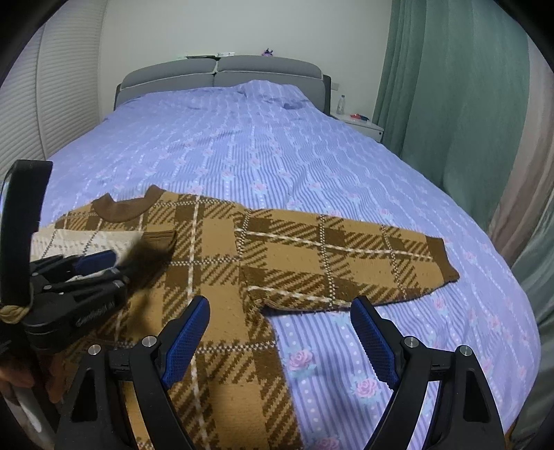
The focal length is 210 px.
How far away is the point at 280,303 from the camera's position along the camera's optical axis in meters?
0.19

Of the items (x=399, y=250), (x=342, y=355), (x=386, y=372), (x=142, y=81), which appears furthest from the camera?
(x=142, y=81)

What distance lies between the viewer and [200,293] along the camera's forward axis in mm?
185

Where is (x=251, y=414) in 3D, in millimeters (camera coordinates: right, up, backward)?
(-22, -129, -115)

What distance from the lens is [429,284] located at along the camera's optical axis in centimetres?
22.0

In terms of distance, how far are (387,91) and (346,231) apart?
1.94m

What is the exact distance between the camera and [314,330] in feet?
0.59

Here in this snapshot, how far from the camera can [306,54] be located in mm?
1365

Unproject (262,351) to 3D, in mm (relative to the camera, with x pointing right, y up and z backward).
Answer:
(-15, -92, -154)

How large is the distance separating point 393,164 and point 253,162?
16.55 inches

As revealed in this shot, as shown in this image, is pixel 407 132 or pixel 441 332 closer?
pixel 441 332

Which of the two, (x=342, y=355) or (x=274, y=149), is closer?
(x=342, y=355)

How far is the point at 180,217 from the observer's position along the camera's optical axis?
254mm

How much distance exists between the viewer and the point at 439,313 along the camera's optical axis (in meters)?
0.20

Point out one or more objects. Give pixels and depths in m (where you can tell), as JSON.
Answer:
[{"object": "white nightstand", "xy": [359, 126], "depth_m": 1.652}, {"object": "brown plaid sweater", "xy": [214, 253], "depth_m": 0.222}, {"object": "slatted wardrobe", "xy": [42, 103]}, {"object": "bed", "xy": [277, 145], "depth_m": 0.491}, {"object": "grey headboard", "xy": [221, 72], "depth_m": 1.243}]

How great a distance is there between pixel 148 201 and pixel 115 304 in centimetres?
21.2

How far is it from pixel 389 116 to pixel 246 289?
1.95 m

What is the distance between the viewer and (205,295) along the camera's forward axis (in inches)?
7.25
